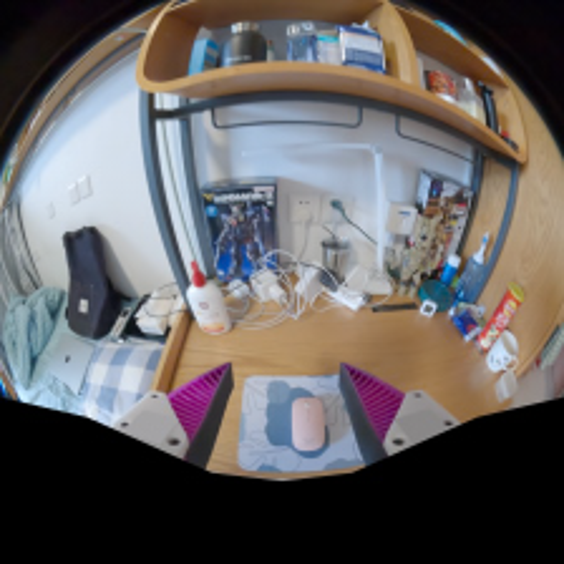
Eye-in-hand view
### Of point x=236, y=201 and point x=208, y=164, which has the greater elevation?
point x=208, y=164

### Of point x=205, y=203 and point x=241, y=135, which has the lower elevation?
point x=205, y=203

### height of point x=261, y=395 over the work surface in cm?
roughly 0.0 cm

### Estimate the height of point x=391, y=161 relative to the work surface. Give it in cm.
roughly 37.1 cm

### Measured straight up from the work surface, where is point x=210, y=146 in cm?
roughly 41.8 cm

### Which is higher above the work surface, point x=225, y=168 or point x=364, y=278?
point x=225, y=168

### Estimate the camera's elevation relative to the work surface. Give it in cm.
roughly 44.1 cm

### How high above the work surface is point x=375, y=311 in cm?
roughly 0.0 cm

